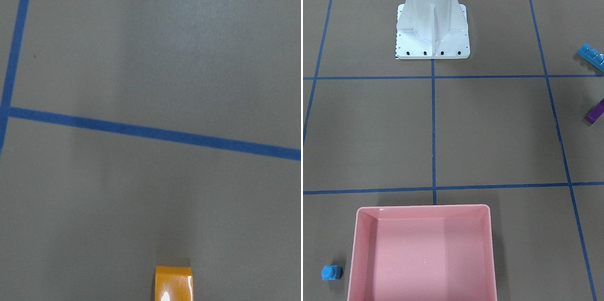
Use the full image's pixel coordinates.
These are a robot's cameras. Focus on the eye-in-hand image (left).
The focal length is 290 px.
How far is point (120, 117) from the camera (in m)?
0.270
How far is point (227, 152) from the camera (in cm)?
26.2
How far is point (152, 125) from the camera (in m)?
0.268
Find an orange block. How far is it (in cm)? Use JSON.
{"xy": [174, 283], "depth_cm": 24.0}
